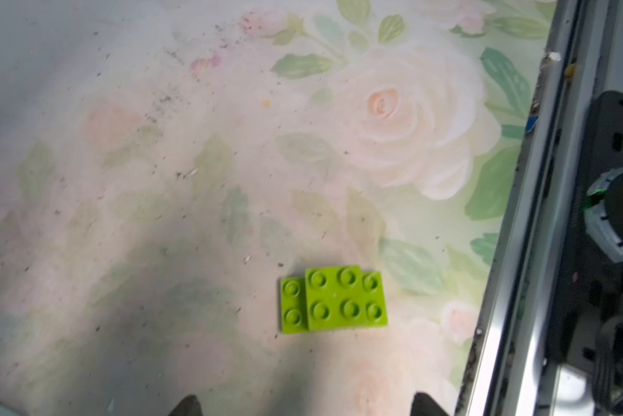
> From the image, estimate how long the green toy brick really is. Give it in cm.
6.5 cm
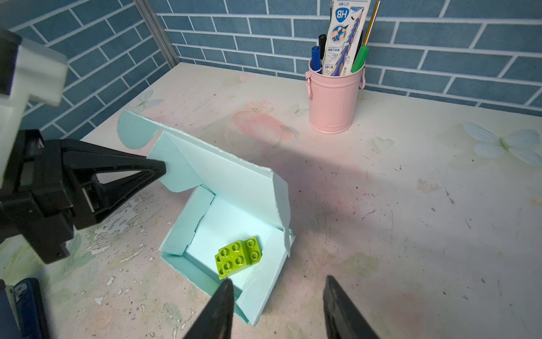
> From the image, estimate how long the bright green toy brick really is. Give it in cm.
6.3 cm
